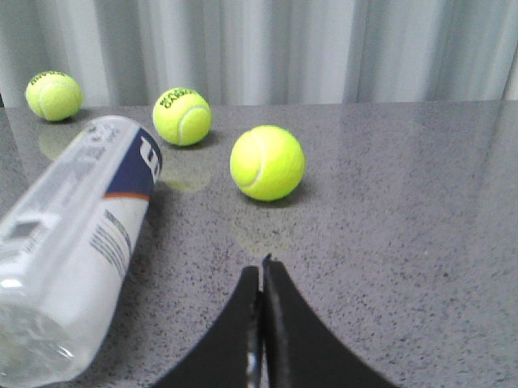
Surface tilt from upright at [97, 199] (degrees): 59°
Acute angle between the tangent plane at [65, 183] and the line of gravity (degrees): 87°
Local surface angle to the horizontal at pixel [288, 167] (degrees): 76°
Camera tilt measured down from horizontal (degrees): 29°
